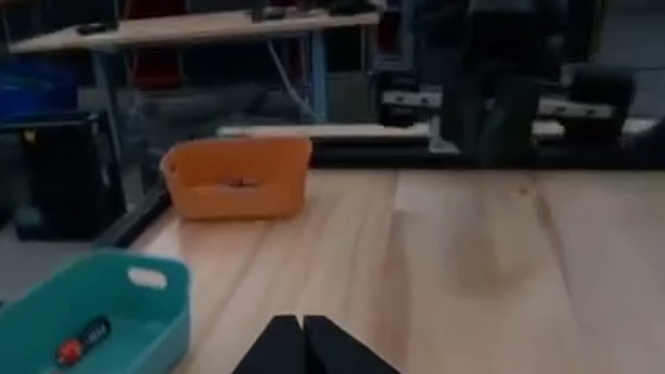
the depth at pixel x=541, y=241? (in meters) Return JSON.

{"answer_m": 0.54}

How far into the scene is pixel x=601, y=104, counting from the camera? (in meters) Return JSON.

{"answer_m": 0.48}

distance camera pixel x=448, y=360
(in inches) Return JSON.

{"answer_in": 16}

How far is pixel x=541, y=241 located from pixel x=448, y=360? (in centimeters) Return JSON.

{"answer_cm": 19}

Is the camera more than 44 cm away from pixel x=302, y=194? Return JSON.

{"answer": true}

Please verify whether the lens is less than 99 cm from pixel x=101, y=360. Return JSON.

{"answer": true}

